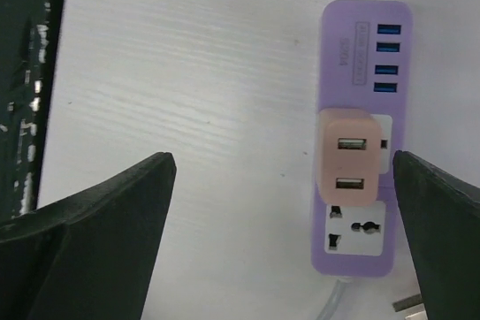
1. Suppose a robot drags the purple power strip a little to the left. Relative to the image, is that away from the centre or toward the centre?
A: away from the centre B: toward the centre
B
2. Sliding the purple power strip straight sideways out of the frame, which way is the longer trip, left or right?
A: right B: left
B
